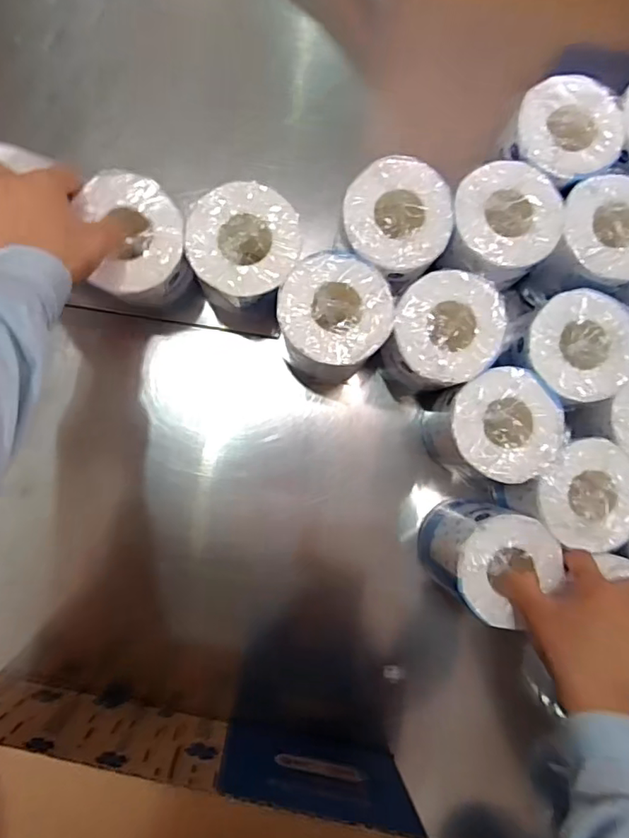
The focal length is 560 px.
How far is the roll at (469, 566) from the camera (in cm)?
50.7
